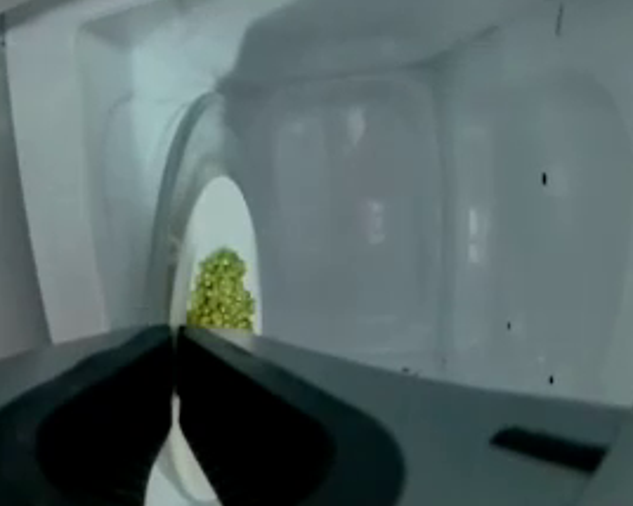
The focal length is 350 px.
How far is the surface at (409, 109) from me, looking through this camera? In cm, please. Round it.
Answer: 32 centimetres.
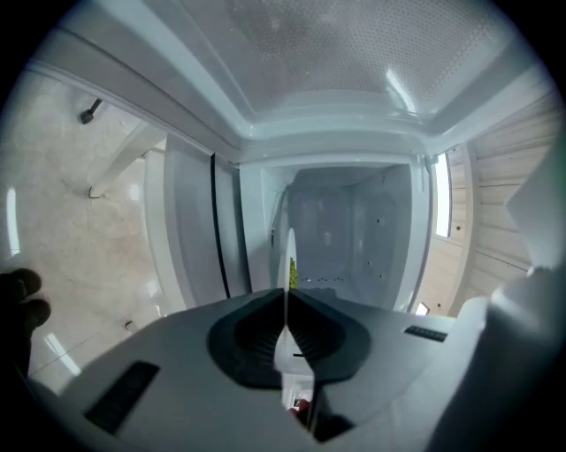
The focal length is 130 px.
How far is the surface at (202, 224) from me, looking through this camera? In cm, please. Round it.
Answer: 12 centimetres.
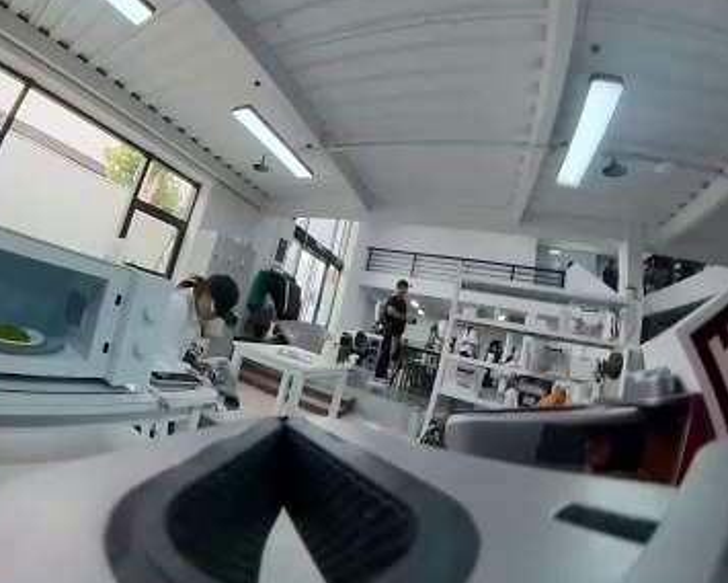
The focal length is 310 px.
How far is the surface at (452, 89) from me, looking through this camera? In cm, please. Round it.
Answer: 210 centimetres.
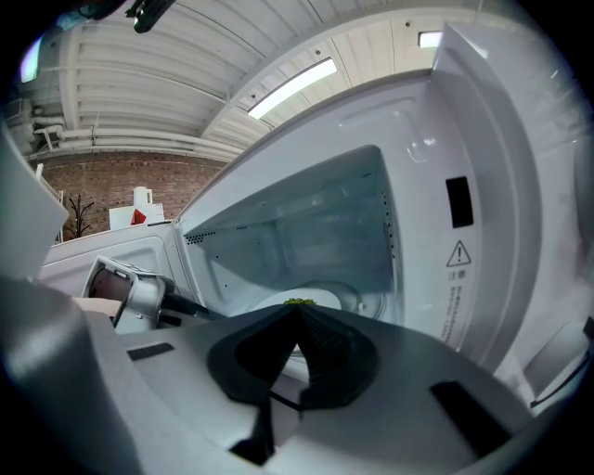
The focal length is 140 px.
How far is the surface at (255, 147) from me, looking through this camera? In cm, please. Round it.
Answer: 9 centimetres.
